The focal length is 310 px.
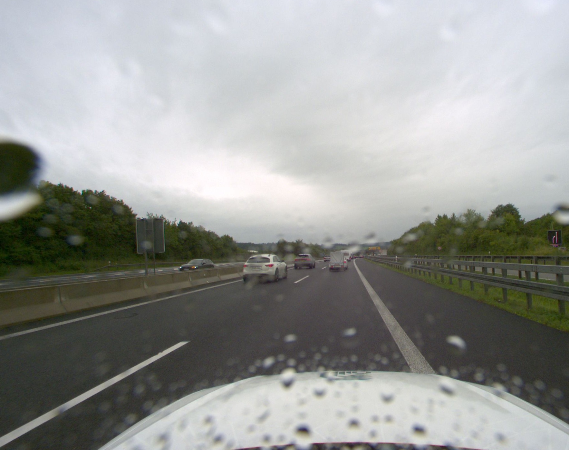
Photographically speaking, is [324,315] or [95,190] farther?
[95,190]

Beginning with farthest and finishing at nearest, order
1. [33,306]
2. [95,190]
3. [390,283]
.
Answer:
[95,190], [390,283], [33,306]

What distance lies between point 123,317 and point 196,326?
2813mm

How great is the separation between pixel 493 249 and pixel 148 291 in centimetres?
4502

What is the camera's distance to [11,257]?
40.0m

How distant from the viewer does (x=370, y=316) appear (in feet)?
23.3

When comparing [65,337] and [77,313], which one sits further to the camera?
[77,313]

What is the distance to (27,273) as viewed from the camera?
3978cm

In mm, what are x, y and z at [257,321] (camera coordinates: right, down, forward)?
(-552, 2216, 7326)

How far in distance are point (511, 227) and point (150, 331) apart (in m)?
54.1

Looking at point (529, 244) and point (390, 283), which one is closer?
point (390, 283)

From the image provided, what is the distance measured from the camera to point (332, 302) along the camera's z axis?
32.3ft

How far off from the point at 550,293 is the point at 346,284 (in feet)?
32.9

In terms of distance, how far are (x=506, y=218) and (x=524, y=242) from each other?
14.9m

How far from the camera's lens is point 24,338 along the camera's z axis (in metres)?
7.03

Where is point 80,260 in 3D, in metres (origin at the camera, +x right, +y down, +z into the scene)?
(-27.92, 5.21, 50.07)

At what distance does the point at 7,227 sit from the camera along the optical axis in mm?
39115

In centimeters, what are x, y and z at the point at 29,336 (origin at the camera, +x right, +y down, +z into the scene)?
(-498, 225, 718)

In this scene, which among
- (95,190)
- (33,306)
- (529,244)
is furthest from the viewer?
(95,190)

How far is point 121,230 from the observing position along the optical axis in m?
60.8

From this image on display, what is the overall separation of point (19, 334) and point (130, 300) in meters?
4.86

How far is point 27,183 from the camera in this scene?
5023 centimetres

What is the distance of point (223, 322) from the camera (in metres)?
7.40
